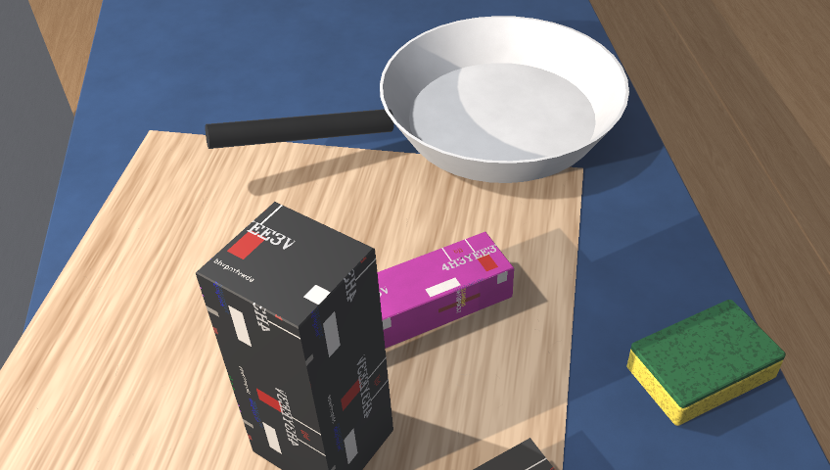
the box at 301,341 vs the sponge at 705,360, which is further away
Return JSON. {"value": "sponge"}
From this vantage point, how far off is the pan at 478,100? Report lengths in m. Return JSON. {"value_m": 0.896}
how far away is the spot at 452,95 from the camera in this shot
Report lengths in m. Return JSON. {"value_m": 0.903}
Along the viewing direction, how far away is the spot at 22,87? Report lengths in m. Return JSON. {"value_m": 1.491}
At what distance from the camera does the spot at 273,17 appear? Report lengths in m. Return JSON. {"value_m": 1.034}
If you stretched a string from the sponge at 705,360 straight to the pan at 478,100, how long would it be? Report lengths in m. Return JSON. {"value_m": 0.380}
What's the range from the camera to the spot at 546,390? Report lengths in m. Return JSON. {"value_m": 0.649}
From where this photo was taken, how far away is the spot at 482,154? Report lengths in m. Return JSON. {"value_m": 0.836}
